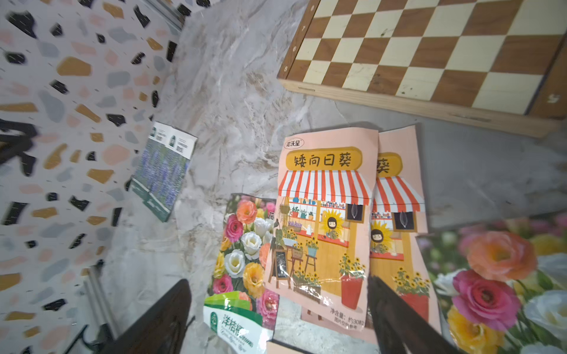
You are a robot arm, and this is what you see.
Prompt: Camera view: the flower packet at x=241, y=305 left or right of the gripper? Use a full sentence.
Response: Aligning the TCP with the flower packet at x=241, y=305 requires a shift to the left.

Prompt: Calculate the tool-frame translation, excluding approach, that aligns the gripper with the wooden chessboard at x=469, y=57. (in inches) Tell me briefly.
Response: Shift 5.4 in right and 3.8 in up.

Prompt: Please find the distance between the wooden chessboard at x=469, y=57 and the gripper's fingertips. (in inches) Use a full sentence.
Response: From the end effector fingertips to the wooden chessboard at x=469, y=57 it is 7.8 in.

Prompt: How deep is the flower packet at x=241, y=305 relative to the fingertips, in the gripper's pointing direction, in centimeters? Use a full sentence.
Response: The forward distance from the fingertips along the approach axis to the flower packet at x=241, y=305 is 9.1 cm.

